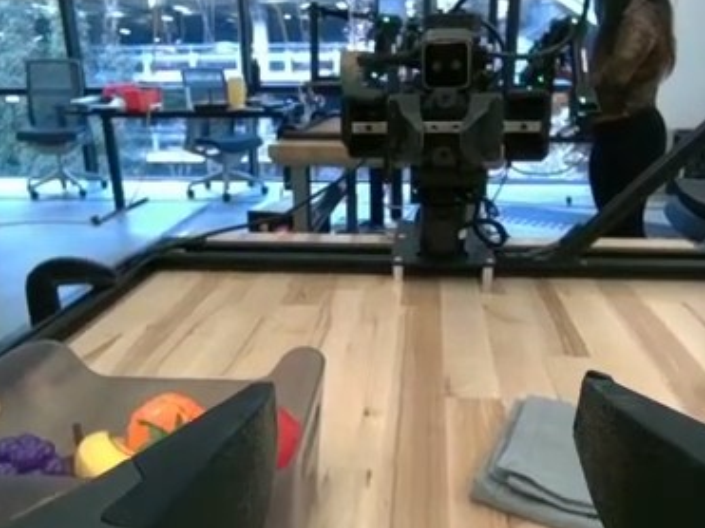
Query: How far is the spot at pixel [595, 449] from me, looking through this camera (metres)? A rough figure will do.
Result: 0.09 m
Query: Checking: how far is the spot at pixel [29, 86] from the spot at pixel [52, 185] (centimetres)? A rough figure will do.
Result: 72 cm
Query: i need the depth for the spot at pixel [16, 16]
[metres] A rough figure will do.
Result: 4.44 m
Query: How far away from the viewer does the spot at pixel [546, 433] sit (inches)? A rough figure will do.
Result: 16 in
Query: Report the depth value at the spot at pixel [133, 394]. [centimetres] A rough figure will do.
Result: 40 cm
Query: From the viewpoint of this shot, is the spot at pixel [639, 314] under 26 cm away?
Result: No
